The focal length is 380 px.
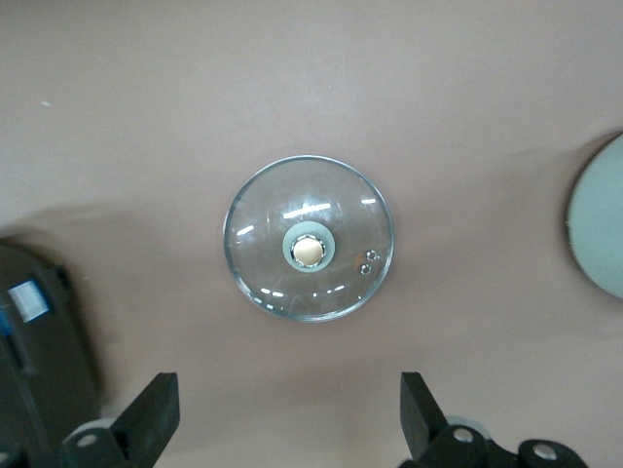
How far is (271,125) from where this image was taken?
508 millimetres

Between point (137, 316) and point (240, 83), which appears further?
point (137, 316)

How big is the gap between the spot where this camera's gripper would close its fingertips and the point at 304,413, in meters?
0.481

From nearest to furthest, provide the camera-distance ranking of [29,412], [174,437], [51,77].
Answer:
[29,412]
[51,77]
[174,437]

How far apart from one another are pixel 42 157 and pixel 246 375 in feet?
1.410

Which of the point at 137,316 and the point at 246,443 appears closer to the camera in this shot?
the point at 137,316

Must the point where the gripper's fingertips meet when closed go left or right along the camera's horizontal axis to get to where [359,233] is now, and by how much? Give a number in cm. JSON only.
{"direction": "right", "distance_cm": 7.4}

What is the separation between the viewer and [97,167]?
52.2 centimetres

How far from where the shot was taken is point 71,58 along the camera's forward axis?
0.495m

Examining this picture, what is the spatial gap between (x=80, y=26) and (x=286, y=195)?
0.345 m

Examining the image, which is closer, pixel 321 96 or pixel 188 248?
pixel 321 96

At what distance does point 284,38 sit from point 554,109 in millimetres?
369

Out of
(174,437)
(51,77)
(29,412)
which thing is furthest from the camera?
(174,437)

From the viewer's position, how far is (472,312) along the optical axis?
0.557m

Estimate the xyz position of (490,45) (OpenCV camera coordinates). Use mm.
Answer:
(227, -250, 484)

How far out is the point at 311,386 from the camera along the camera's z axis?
585mm

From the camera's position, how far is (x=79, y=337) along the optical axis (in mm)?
575

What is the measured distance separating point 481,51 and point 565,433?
591mm

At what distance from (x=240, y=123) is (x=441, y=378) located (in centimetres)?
47.9

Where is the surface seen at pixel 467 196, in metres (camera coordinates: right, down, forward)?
(0.213, -0.058, 0.523)

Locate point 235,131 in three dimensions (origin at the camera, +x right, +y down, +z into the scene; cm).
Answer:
(-10.8, -14.5, 51.0)

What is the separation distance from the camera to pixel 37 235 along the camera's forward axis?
54.3 cm

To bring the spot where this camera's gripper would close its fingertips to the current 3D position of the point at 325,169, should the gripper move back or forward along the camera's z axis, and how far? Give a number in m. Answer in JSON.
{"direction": "forward", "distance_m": 0.352}

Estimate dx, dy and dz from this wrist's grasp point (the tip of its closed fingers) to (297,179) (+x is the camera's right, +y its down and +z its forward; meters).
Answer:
(-0.013, -0.142, 0.356)

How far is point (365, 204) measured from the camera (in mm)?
525

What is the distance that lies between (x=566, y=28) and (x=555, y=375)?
0.491 m

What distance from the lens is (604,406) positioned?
58.4cm
